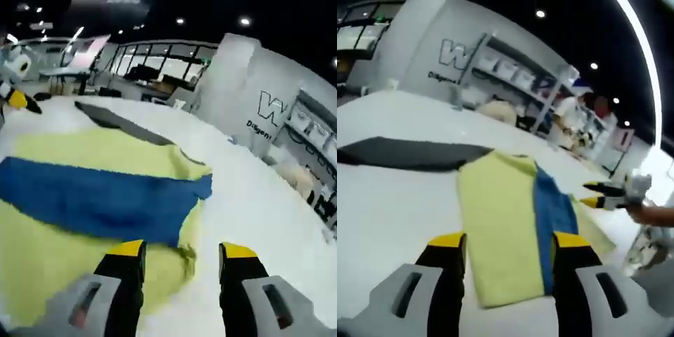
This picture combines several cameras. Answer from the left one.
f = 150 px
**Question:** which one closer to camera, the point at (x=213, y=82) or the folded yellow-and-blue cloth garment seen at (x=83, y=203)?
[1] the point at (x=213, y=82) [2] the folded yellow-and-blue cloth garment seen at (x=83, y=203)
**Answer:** 2

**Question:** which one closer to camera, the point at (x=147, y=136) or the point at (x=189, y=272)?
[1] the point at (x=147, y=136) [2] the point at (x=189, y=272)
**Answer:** 2

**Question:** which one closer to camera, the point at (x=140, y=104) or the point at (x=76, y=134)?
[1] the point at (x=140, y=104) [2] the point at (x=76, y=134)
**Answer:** 2

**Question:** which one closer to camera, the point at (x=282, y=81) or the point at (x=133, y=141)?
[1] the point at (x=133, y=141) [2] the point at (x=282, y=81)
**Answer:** 1

